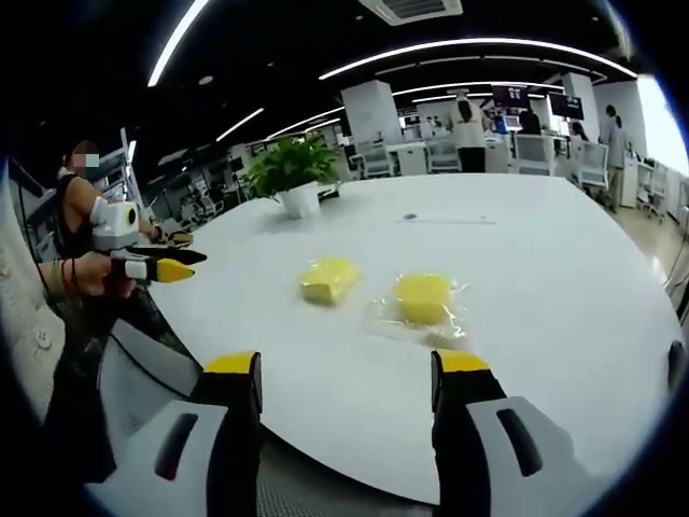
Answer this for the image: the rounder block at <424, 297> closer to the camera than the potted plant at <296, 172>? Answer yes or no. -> yes
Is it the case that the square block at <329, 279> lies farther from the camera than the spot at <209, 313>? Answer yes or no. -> no
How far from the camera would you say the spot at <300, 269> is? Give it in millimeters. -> 520 millimetres
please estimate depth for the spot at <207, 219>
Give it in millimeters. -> 4827 millimetres
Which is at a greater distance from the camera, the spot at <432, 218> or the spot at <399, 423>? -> the spot at <432, 218>
